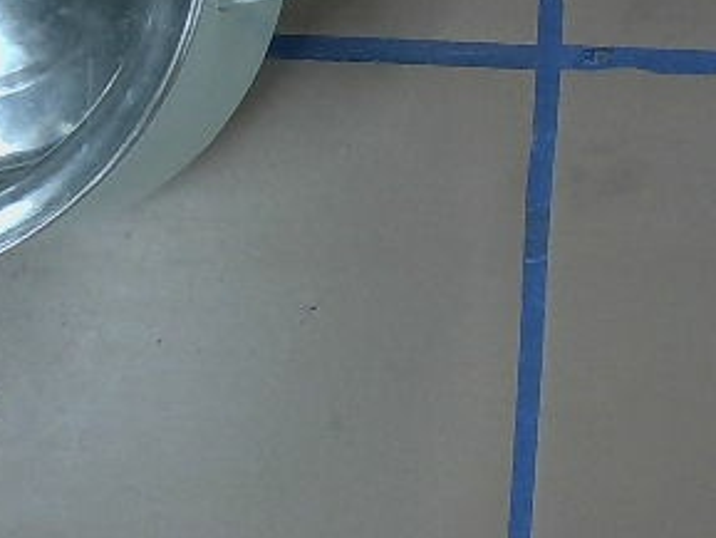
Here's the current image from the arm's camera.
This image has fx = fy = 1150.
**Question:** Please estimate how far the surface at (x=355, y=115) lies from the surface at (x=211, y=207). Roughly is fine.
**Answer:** About 7 cm.

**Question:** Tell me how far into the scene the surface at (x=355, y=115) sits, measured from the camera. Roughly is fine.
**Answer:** About 47 cm.

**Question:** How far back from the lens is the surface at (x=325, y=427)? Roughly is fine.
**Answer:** About 50 cm.

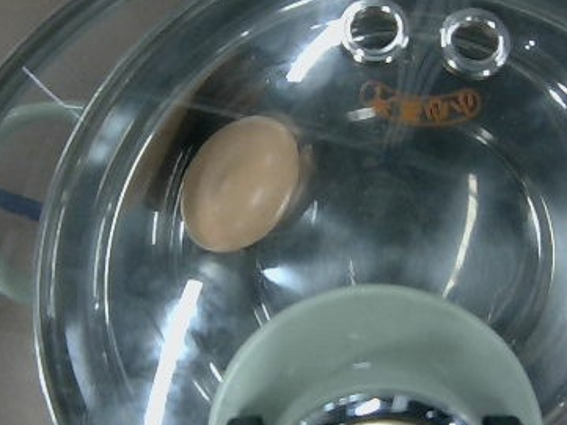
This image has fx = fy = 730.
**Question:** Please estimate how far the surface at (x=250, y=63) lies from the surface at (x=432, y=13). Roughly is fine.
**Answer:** About 5 cm.

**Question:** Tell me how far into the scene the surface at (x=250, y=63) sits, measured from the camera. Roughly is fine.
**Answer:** About 20 cm.

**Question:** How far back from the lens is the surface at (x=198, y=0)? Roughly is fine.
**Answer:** About 18 cm.

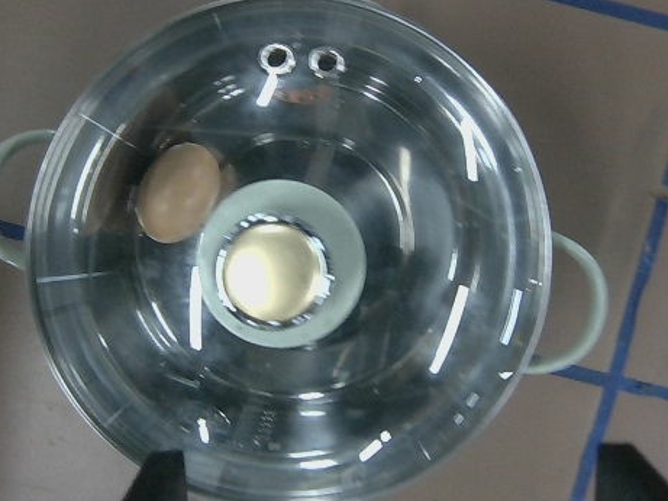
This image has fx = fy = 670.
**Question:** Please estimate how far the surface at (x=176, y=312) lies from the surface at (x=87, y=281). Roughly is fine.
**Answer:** About 6 cm.

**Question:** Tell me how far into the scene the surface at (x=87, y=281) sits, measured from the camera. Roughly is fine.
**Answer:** About 33 cm.

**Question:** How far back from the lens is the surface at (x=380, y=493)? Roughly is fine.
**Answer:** About 31 cm.

